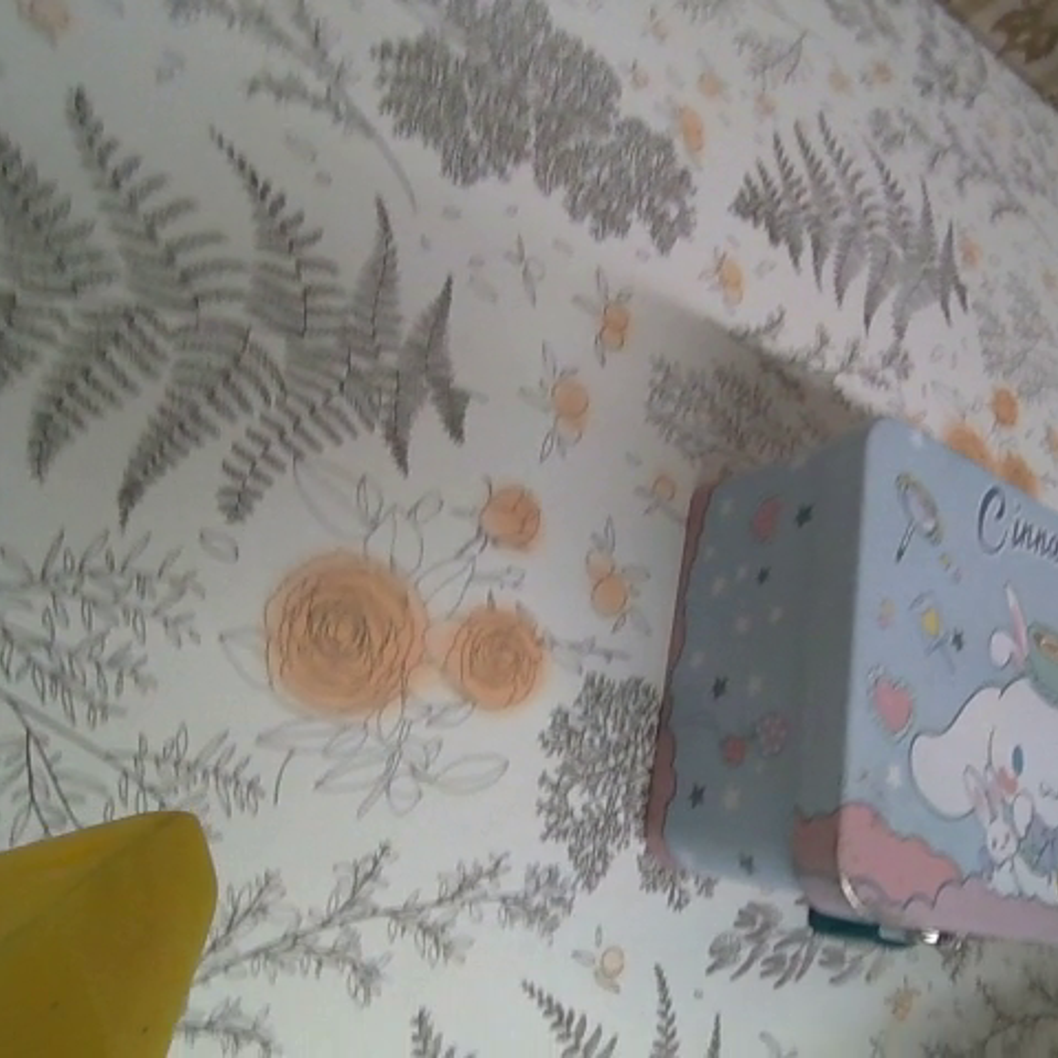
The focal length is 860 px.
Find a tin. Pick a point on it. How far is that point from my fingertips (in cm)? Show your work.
Where the fingertips would meet: at (636, 844), depth ~ 9.4 cm
Tin: at (922, 664), depth ~ 22.1 cm
Ahead = object depth - fingertip depth = 22.1 - 9.4 = 12.7 cm
Right of the fingertips ~ 7.6 cm
Down from the fingertips ~ 0.0 cm
Total distance = sqrt(ahead**2 + right**2 + down**2) = sqrt(12.7**2 + 7.6**2 + 0.0**2) = 14.8 cm
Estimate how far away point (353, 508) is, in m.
0.218
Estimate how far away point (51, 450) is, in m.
0.181
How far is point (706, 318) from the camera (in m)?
0.307
